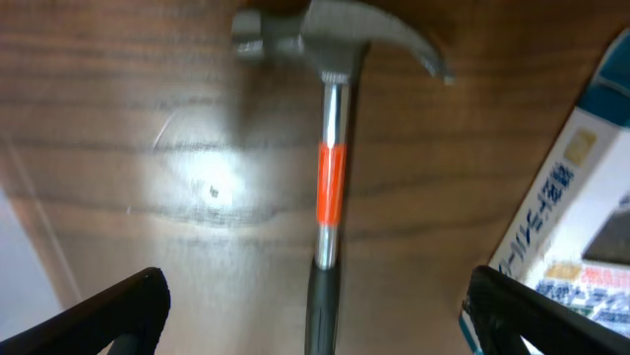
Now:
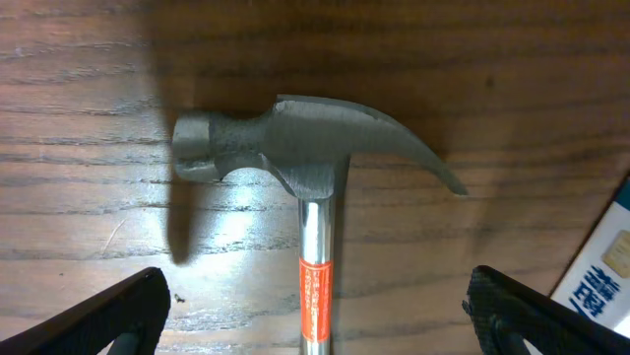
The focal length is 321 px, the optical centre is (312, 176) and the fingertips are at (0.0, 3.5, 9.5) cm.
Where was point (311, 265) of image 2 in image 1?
[329, 145]
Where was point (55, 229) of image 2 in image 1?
[118, 122]
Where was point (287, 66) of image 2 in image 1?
out of view
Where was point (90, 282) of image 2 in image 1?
[140, 175]
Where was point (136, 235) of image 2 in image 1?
[185, 129]
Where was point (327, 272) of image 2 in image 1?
[342, 156]
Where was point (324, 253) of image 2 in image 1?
[341, 136]
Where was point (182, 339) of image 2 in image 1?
[212, 234]
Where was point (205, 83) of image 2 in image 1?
out of view
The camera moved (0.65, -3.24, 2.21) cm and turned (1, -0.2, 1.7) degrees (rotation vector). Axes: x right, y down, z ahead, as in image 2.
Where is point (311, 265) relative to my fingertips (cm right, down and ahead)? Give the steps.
Match in image 1: (329, 145)
Lens distortion: small
With the camera's turn undone = (329, 145) rotated by (-1, 0.2, -1.7) degrees = (329, 150)
Parallax in y = 150 - 265 = -115 px
Pixels from centre = 150 - 176 = -26 px
Depth = (focal length * move down - pixels from centre * move ahead) / parallax = (321 * (-3.24) - (-26) * 2.21) / (-115) = (-1040.04 - (-57.46)) / (-115) = -982.58 / (-115) = 8.5 cm
Right of the camera = (x - centre x) * depth / focal length = (311 - 312) * 8.5 / 321 = 0.0 cm
Down from the camera = (y - centre y) * depth / focal length = (265 - 176) * 8.5 / 321 = 2.4 cm
Offset = (right, down, depth) - fingertips = (0.0, 2.4, 8.5) - (0.0, 3.5, 9.5) = (0.0, -1.1, -1.0) cm
Would closing now pinch that exact spot? maybe
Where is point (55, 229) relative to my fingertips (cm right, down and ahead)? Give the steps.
Match in image 1: (118, 122)
Lens distortion: small
With the camera's turn undone = (118, 122) rotated by (-1, 0.2, -1.7) degrees = (119, 134)
Parallax in y = 134 - 229 = -95 px
Pixels from centre = 134 - 176 = -42 px
Depth = (focal length * move down - pixels from centre * move ahead) / parallax = (321 * (-3.24) - (-42) * 2.21) / (-95) = (-1040.04 - (-92.82)) / (-95) = -947.22 / (-95) = 10.0 cm
Right of the camera = (x - centre x) * depth / focal length = (55 - 312) * 10.0 / 321 = -8.0 cm
Down from the camera = (y - centre y) * depth / focal length = (229 - 176) * 10.0 / 321 = 1.7 cm
Offset = (right, down, depth) - fingertips = (-8.0, 1.7, 10.0) - (0.0, 3.5, 9.5) = (-8.0, -1.8, 0.5) cm
Would closing now pinch that exact spot? no
